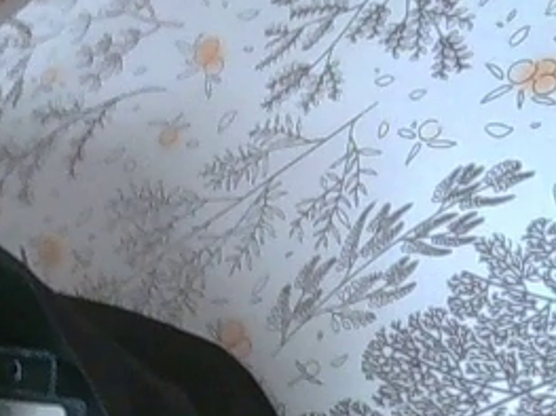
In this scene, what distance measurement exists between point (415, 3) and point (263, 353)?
15.0 centimetres

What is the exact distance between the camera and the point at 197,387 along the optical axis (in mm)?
278

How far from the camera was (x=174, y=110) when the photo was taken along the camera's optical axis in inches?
14.69

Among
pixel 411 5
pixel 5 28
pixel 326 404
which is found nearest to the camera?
pixel 326 404

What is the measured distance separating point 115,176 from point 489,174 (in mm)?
164

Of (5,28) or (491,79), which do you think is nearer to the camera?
(491,79)

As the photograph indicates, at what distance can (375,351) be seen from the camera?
299mm

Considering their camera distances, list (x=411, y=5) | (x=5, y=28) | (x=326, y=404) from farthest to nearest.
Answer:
1. (x=5, y=28)
2. (x=411, y=5)
3. (x=326, y=404)

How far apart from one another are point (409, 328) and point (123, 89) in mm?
180

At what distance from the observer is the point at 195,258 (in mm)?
343

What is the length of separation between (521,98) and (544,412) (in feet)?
0.358

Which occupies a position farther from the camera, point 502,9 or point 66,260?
point 66,260

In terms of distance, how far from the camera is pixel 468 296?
29.2 centimetres

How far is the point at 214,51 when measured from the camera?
0.375 m

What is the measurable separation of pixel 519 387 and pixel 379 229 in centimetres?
7.4

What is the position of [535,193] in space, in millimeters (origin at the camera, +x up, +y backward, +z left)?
(5, -295, -85)

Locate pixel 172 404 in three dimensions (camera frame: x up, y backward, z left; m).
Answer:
(-0.058, -0.240, 0.031)

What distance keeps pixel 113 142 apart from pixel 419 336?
171mm

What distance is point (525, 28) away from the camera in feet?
1.038

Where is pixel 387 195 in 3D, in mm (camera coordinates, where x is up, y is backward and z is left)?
(5, -317, -39)

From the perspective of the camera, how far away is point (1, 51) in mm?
439

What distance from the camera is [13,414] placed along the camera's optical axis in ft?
1.082
